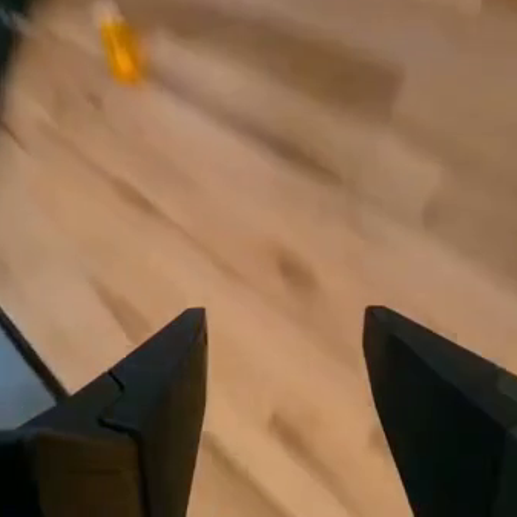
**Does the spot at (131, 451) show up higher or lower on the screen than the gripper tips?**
lower

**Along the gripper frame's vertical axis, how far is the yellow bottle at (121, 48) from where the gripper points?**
up by 6.2 cm

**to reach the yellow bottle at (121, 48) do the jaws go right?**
no

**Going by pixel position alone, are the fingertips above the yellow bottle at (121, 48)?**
no

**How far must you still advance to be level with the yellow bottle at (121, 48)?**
roughly 38.3 cm

